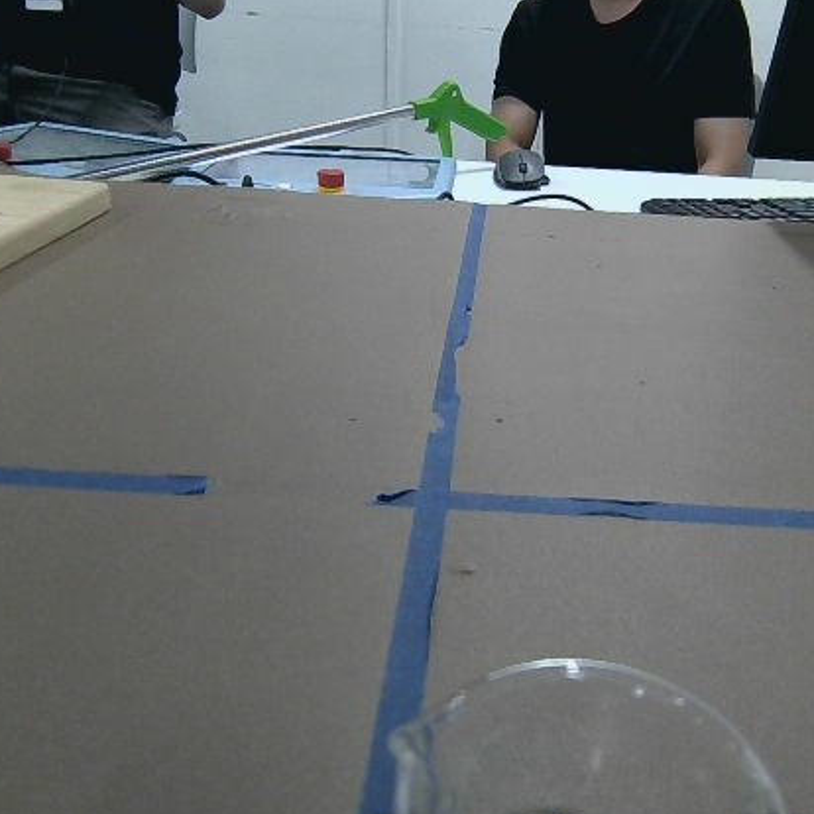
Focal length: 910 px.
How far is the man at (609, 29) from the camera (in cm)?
164.6
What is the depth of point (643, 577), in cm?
26.3
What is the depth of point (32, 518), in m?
0.270
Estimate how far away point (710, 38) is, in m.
1.538
